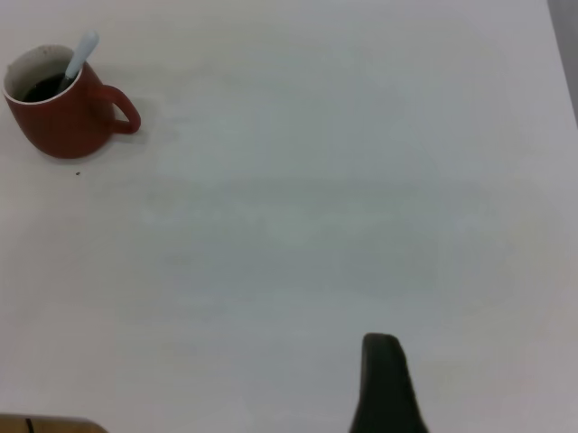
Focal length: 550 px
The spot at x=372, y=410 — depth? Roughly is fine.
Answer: I'd say 9 cm.
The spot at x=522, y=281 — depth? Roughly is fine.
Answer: I'd say 50 cm.
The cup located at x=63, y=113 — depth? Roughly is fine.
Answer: I'd say 52 cm.
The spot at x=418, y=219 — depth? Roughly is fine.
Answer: I'd say 53 cm.
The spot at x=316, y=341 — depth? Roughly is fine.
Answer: I'd say 48 cm.
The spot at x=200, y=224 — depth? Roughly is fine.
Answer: I'd say 53 cm.
